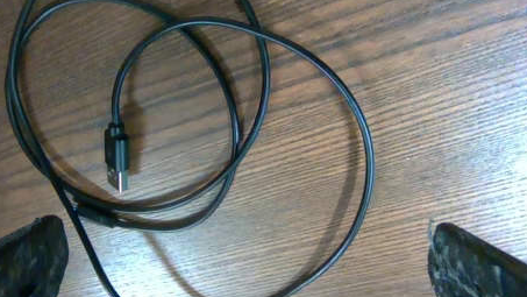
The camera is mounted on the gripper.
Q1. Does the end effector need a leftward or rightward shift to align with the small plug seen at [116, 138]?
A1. left

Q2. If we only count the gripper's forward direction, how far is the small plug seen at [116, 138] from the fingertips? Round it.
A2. 8 cm

